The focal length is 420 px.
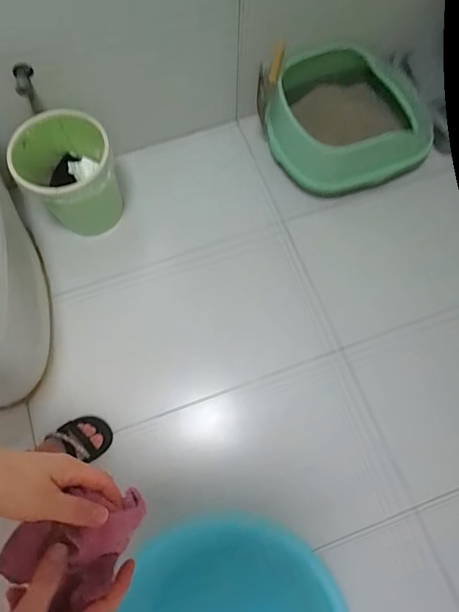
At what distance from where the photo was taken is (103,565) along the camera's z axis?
1.329 feet

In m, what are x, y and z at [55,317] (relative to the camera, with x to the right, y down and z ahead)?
(-0.454, 0.030, 1.085)

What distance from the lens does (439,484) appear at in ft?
3.410

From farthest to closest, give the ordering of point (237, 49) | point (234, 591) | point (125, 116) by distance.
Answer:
point (125, 116)
point (237, 49)
point (234, 591)

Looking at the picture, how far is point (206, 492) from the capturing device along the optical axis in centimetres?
111.3

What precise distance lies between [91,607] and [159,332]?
824mm

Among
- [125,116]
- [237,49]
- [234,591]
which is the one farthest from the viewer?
[125,116]

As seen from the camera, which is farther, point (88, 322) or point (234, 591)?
point (88, 322)

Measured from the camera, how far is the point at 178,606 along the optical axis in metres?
0.853

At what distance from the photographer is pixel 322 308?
115.9 cm

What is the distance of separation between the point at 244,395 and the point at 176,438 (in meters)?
0.206

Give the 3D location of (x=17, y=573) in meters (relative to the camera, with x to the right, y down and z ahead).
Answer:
(-0.187, 0.236, 0.367)

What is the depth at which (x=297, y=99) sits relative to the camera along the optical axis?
4.085 ft

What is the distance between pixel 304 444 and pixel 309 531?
0.728 ft

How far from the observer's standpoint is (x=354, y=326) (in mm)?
1111

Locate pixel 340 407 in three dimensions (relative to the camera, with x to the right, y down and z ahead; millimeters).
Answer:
(297, 272, 1114)

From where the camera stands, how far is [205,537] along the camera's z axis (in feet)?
2.861

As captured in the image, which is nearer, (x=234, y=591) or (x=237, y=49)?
(x=234, y=591)

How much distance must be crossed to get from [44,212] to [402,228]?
945 mm

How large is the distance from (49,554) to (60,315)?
81.0 cm

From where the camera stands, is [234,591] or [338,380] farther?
[338,380]

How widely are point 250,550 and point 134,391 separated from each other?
0.471m

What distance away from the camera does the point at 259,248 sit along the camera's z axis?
1.196 metres
